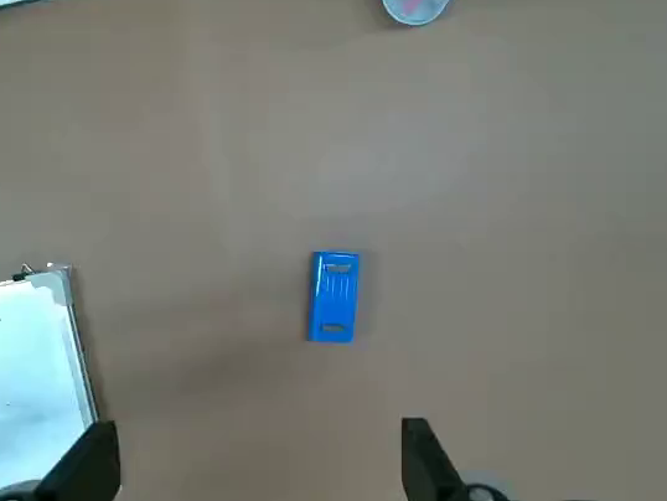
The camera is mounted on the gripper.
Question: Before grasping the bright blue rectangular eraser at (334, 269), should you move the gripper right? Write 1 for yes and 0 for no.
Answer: 1

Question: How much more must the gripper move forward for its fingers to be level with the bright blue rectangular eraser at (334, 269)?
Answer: roughly 409 millimeters

